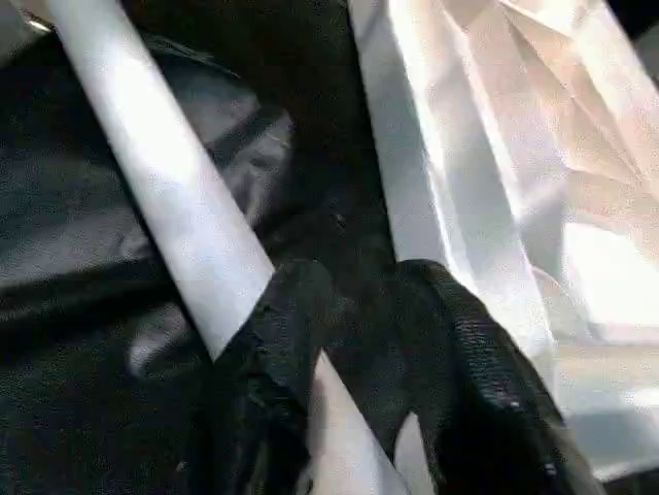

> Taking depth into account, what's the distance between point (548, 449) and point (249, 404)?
4.5 cm
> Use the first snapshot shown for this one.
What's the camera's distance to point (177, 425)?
Close to 12.9 cm.
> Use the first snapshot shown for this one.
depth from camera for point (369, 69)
That's 25.0 cm.
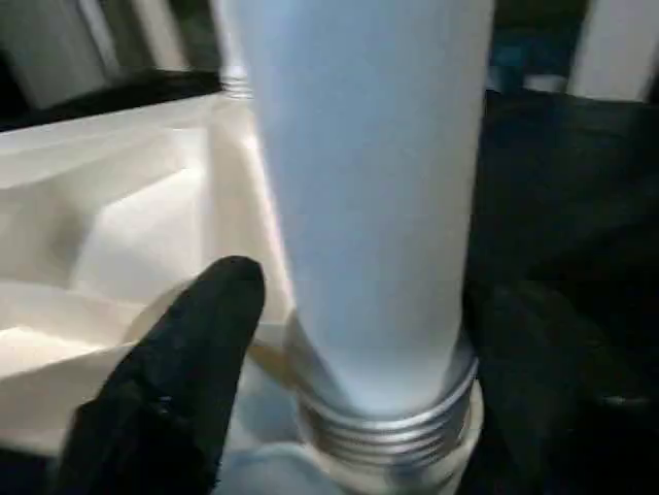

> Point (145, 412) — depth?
Looks like 5.6 cm.
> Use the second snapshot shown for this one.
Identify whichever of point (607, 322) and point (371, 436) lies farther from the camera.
The more distant is point (607, 322).
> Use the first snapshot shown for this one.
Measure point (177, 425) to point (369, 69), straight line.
22.0 cm
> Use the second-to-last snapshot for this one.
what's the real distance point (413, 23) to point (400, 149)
I get 10.4 cm.
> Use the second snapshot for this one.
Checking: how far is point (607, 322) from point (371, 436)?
About 13.4 cm.
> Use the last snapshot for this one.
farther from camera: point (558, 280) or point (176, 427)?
Point (558, 280) is more distant.
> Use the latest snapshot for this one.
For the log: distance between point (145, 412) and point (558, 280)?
They're about 18.7 cm apart.
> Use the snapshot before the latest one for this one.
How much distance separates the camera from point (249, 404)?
Looks like 6.7 cm.
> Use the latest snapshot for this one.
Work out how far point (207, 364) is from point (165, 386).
Just about 1.0 cm.
